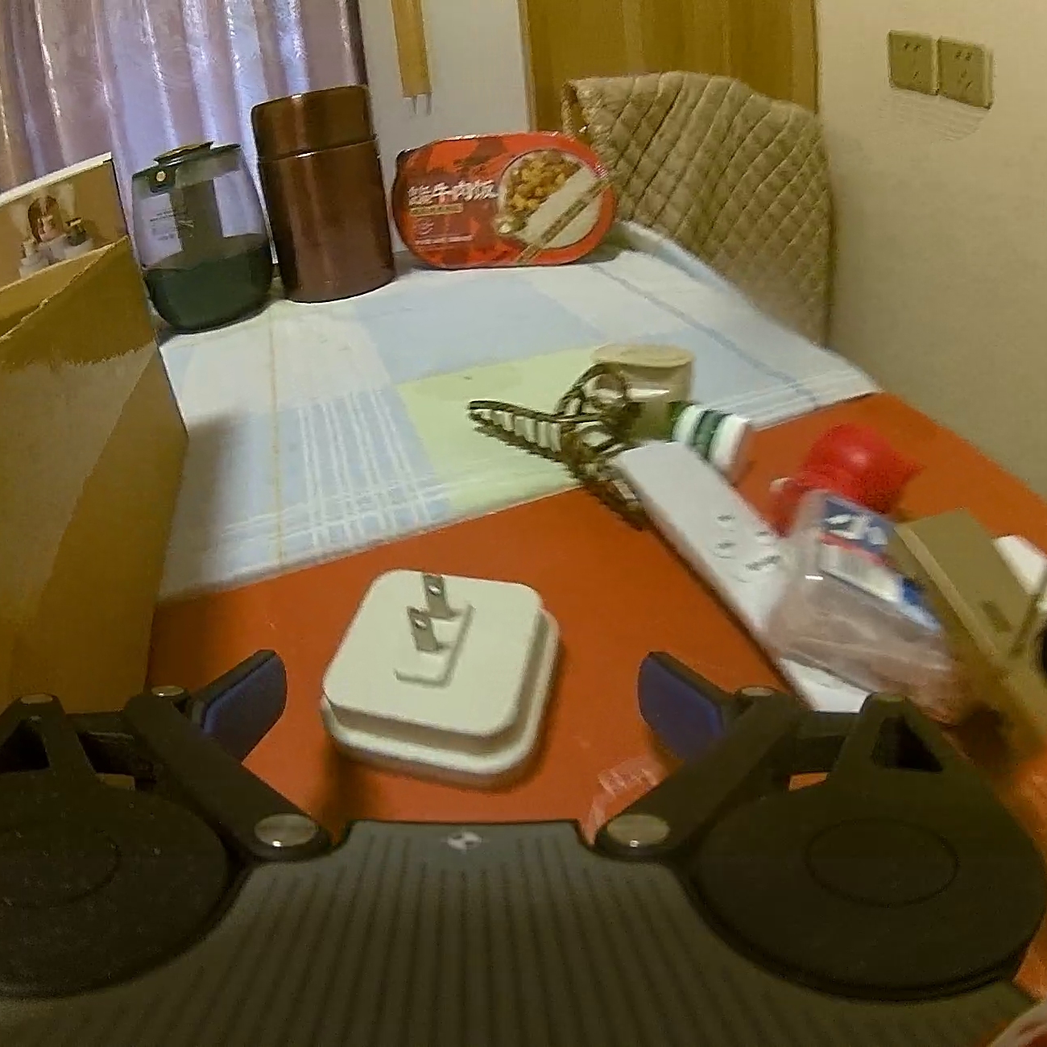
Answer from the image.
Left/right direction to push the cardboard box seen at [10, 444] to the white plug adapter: right.
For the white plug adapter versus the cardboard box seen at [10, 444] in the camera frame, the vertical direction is down.
